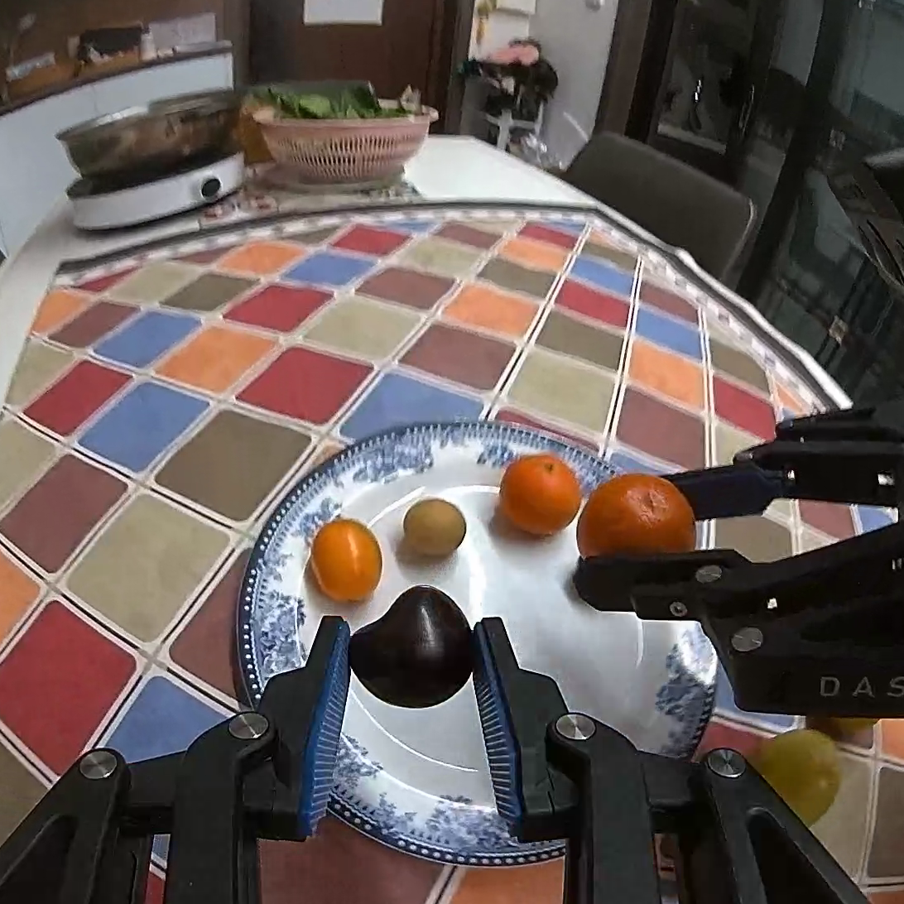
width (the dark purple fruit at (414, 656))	0.027 m
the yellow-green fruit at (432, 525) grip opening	0.028 m
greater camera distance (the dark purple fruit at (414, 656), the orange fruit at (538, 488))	The orange fruit
